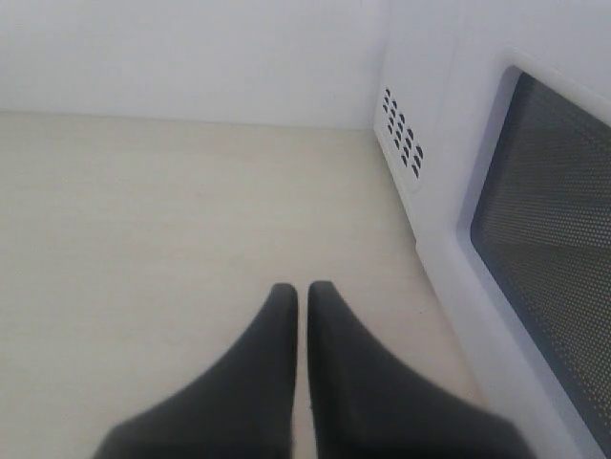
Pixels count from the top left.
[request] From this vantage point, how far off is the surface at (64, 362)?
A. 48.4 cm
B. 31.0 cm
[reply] B. 31.0 cm
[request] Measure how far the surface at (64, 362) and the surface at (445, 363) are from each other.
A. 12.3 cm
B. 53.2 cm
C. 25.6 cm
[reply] C. 25.6 cm
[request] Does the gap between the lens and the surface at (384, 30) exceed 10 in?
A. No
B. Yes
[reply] B. Yes
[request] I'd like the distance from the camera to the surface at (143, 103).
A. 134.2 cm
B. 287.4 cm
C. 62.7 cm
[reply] C. 62.7 cm
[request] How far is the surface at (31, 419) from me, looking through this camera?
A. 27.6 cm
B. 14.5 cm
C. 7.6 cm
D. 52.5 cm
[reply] A. 27.6 cm
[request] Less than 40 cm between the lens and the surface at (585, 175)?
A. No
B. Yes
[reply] B. Yes
